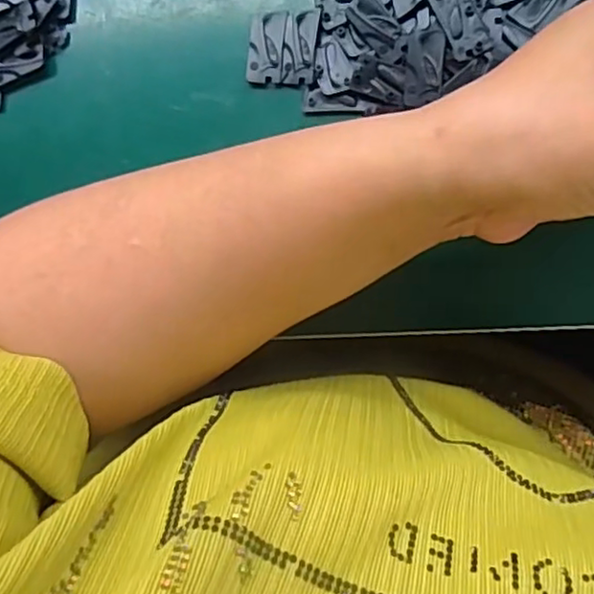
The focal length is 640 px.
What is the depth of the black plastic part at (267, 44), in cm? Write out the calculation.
Edge pixels: (270, 12), (262, 86)
Physical size ≈ 3.5 cm
Size in the image = √((270 − 262)² + (86 − 12)²) = 74 px
Distance from the camera = focal length × physical size / size in the image = 640 × 3.5 / 74 = 30.3 cm
